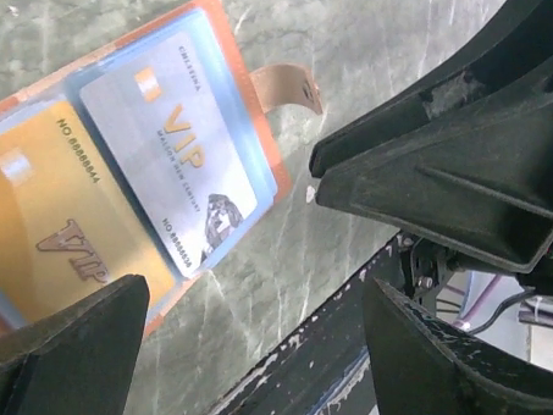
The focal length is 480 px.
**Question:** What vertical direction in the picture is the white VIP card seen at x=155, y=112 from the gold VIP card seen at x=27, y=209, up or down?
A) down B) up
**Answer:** B) up

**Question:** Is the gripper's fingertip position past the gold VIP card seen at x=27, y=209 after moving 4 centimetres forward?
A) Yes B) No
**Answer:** A) Yes

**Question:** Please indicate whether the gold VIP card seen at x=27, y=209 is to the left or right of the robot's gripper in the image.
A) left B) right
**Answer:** A) left

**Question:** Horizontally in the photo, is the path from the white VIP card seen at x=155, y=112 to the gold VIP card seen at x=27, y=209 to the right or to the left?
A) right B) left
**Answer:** B) left

